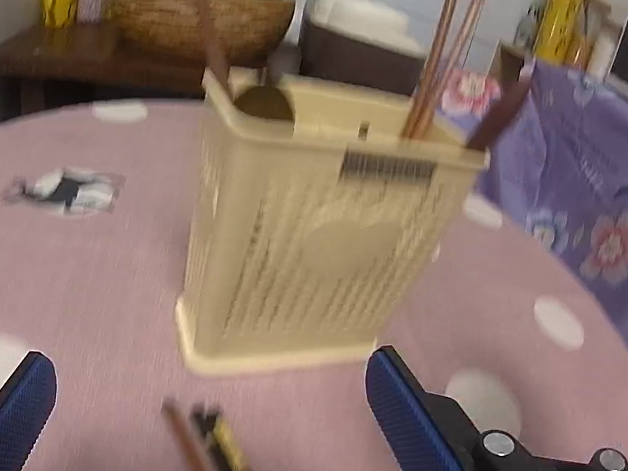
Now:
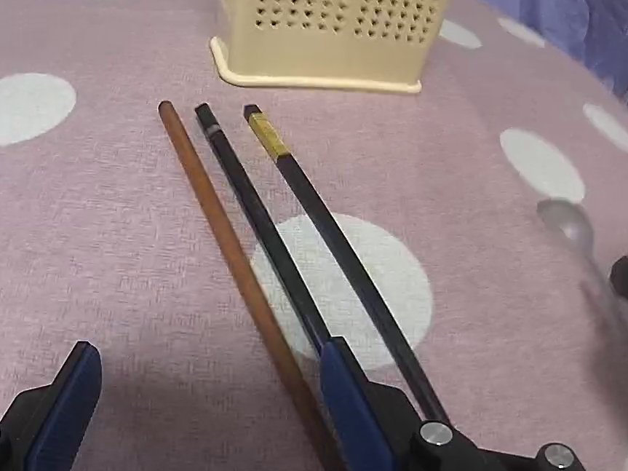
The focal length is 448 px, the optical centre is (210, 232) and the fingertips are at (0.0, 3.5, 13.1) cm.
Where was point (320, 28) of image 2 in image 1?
[286, 318]
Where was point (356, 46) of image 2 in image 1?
[320, 327]
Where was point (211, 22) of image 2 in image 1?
[177, 272]
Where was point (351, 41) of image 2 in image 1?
[316, 325]
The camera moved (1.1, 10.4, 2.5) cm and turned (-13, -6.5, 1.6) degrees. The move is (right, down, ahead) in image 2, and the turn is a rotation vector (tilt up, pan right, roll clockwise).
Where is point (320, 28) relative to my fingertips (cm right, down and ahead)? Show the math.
Same point in image 1: (286, 318)
Lens distortion: too large to triangulate
Depth by eye: about 22.4 cm
Right of the camera: about 6.1 cm
Down from the camera: about -11.3 cm
Offset = (right, down, depth) - fingertips = (6.1, -11.3, 22.4) - (0.0, 3.5, 13.1) = (6.1, -14.8, 9.3) cm
Is that point where the fingertips would close? no
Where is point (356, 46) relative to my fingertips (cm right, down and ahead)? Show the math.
Same point in image 1: (320, 327)
Lens distortion: too large to triangulate
Depth by eye: about 23.1 cm
Right of the camera: about 8.4 cm
Down from the camera: about -10.6 cm
Offset = (right, down, depth) - fingertips = (8.4, -10.6, 23.1) - (0.0, 3.5, 13.1) = (8.4, -14.1, 10.0) cm
Is that point where the fingertips would close? no
